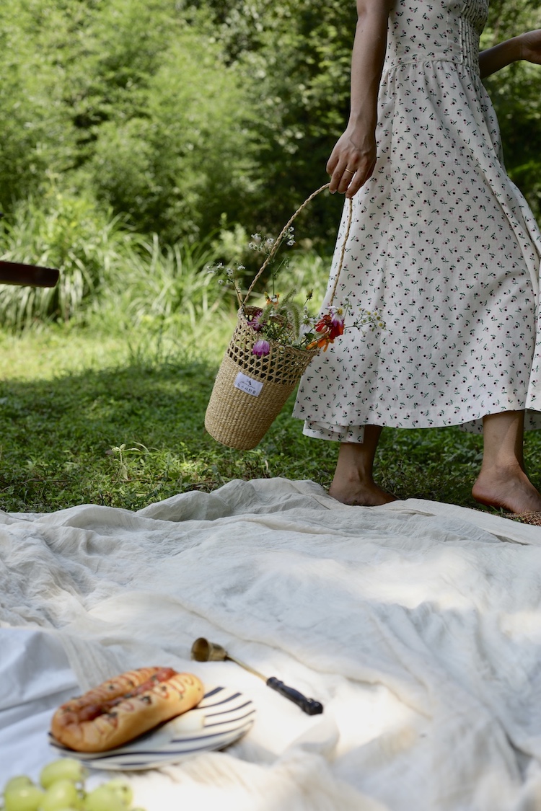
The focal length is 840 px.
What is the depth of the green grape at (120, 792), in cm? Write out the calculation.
Opposite edges: (107, 782), (130, 808)
True span ≈ 4.4 cm
Span in pixels = √((130 − 107)² + (808 − 782)²) = 35 px
Depth = focal length × true span ÷ span in pixels = 840 × 4.4 ÷ 35 = 105.6 cm
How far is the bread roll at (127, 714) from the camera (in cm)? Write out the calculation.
Opposite edges: (59, 743), (191, 674)
True span ≈ 22.3 cm
Span in pixels = √((191 − 59)² + (743 − 674)²) = 149 px
Depth = focal length × true span ÷ span in pixels = 840 × 22.3 ÷ 149 = 125.7 cm
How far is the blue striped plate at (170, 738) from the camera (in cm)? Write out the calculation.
Opposite edges: (64, 756), (253, 702)
True span ≈ 29.6 cm
Span in pixels = √((253 − 64)² + (756 − 702)²) = 197 px
Depth = focal length × true span ÷ span in pixels = 840 × 29.6 ÷ 197 = 126.2 cm
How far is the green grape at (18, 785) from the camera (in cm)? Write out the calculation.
Opposite edges: (3, 792), (34, 784)
True span ≈ 4.0 cm
Span in pixels = √((34 − 3)² + (792 − 784)²) = 32 px
Depth = focal length × true span ÷ span in pixels = 840 × 4.0 ÷ 32 = 105.0 cm
